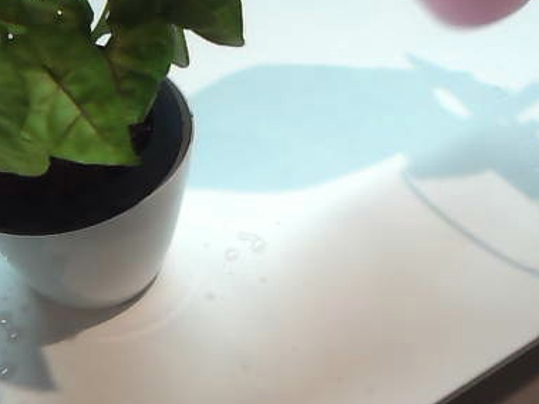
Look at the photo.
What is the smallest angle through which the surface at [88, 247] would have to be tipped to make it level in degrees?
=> approximately 79°
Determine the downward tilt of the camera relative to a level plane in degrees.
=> approximately 51°
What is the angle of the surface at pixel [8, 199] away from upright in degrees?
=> approximately 77°
